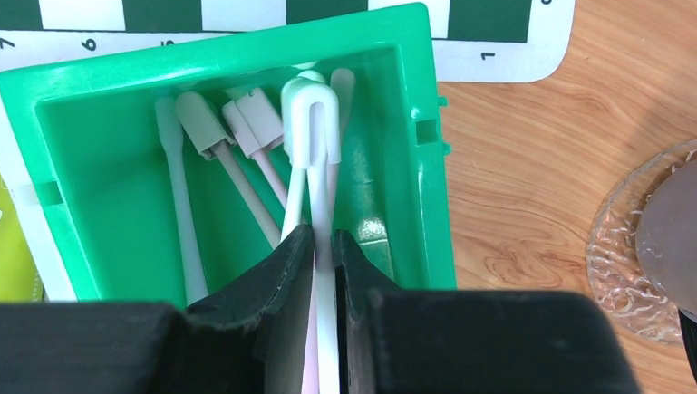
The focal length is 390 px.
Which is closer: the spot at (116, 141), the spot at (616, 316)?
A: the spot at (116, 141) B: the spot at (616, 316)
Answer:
A
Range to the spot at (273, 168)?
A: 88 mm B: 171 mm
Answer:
B
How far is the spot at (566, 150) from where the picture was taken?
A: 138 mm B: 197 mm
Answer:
B
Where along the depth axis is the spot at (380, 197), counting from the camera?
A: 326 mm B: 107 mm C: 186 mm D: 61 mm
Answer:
C
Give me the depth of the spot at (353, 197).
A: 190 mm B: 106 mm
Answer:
A
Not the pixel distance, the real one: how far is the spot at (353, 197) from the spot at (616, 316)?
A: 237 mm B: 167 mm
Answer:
B
